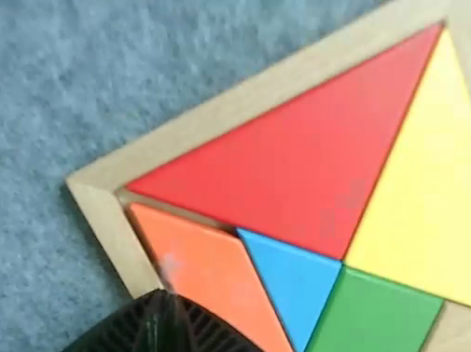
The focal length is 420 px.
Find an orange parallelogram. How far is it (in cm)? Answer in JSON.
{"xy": [208, 278], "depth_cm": 12.9}
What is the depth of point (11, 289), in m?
0.14
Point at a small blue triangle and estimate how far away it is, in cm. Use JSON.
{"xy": [297, 278], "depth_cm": 12.8}
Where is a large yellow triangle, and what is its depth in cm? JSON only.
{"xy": [422, 205], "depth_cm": 12.4}
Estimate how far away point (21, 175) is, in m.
0.13
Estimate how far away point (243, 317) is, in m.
0.13
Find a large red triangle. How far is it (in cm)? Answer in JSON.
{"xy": [297, 157], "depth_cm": 12.0}
